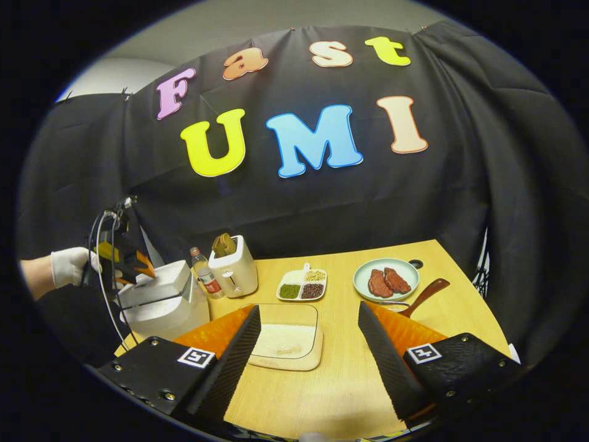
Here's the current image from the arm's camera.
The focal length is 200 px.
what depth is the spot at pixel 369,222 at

79.1 cm

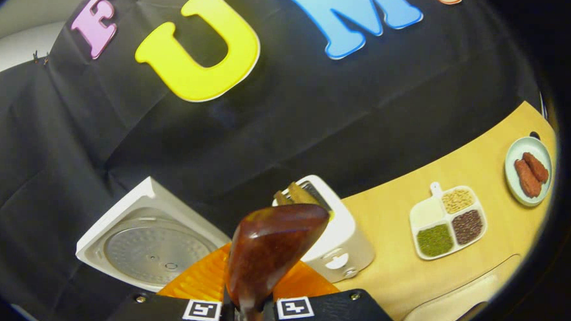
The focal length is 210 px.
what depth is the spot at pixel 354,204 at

52.6 cm

